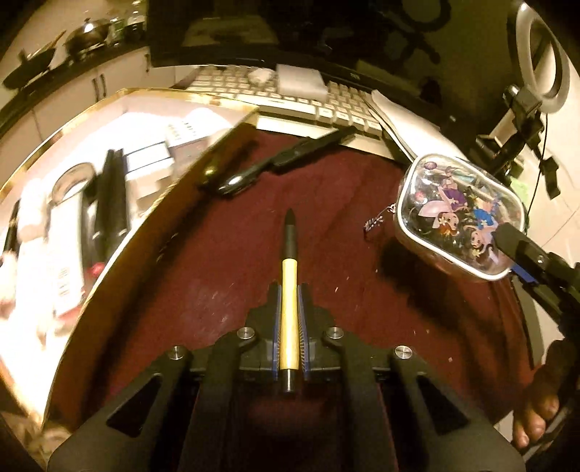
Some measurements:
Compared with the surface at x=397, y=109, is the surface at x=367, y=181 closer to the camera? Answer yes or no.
Yes

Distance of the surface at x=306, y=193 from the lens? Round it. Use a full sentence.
Looking through the camera, the surface at x=306, y=193 is about 20cm away.

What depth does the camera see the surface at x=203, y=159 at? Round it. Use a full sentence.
Looking through the camera, the surface at x=203, y=159 is about 14cm away.

